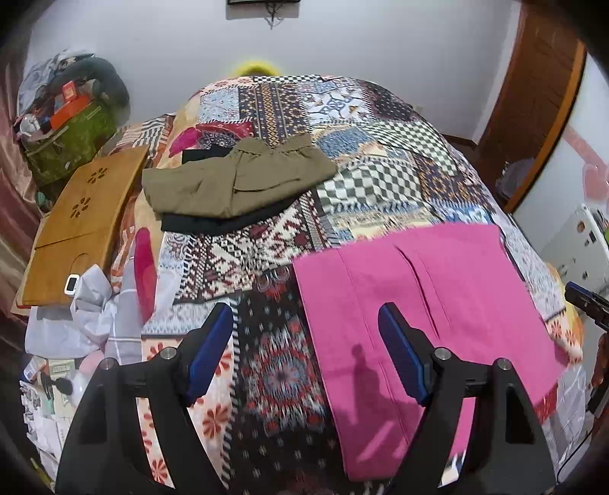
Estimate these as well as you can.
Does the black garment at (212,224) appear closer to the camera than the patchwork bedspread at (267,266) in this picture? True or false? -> false
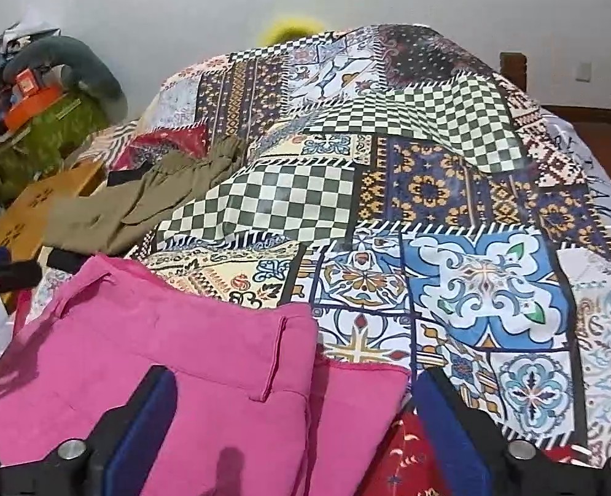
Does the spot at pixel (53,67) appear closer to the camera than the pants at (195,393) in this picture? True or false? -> false
